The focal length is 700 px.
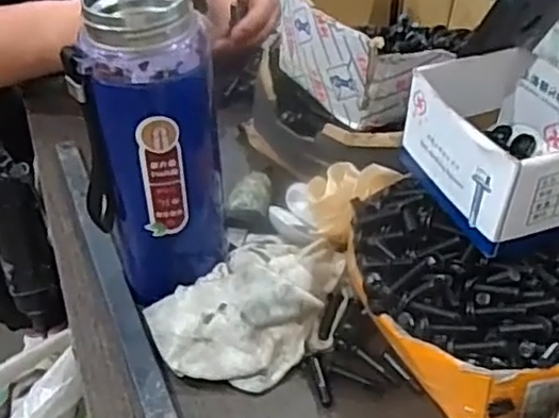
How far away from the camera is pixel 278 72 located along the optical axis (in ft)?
2.071

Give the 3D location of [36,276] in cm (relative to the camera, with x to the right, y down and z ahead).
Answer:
(-25.1, 6.9, 71.3)

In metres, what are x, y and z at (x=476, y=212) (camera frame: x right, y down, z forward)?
(0.117, 0.002, 0.420)

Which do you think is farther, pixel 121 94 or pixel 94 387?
pixel 94 387

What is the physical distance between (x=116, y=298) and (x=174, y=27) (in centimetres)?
20.9

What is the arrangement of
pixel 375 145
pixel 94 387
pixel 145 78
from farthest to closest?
pixel 375 145, pixel 94 387, pixel 145 78

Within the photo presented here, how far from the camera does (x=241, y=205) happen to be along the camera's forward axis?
58.0 cm

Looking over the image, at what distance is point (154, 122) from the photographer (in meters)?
0.416

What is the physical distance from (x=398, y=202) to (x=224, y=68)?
13.49 inches

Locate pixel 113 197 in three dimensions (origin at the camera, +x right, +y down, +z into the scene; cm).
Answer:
(-11.1, -0.8, 46.5)

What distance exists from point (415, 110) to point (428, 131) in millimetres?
19

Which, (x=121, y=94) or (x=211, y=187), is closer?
(x=121, y=94)

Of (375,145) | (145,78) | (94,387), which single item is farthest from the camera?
(375,145)

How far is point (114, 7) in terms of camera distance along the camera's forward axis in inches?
16.54

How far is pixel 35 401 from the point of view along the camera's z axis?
2.021 feet

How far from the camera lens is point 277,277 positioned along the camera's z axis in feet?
1.578

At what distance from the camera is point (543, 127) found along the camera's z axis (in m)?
0.479

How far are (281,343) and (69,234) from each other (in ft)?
0.760

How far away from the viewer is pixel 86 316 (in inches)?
20.03

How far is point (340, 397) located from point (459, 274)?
111mm

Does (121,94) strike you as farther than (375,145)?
No

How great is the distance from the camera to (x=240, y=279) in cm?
48.4
